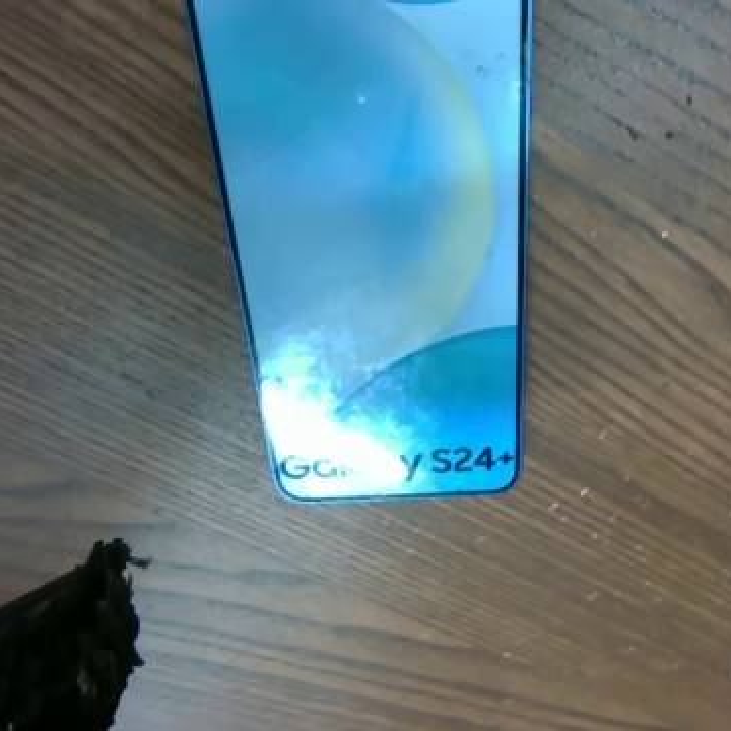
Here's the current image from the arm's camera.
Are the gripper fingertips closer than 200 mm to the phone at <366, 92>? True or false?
true
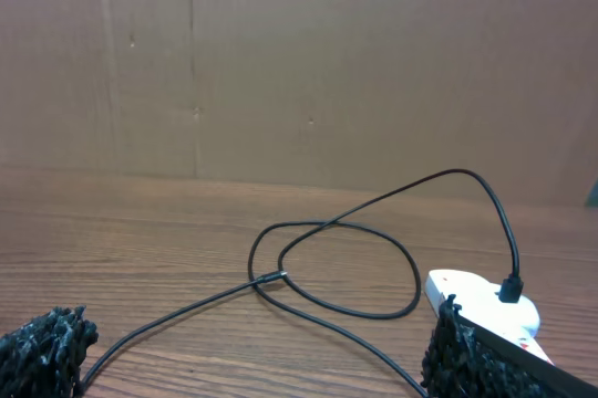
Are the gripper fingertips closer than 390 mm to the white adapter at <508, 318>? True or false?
true
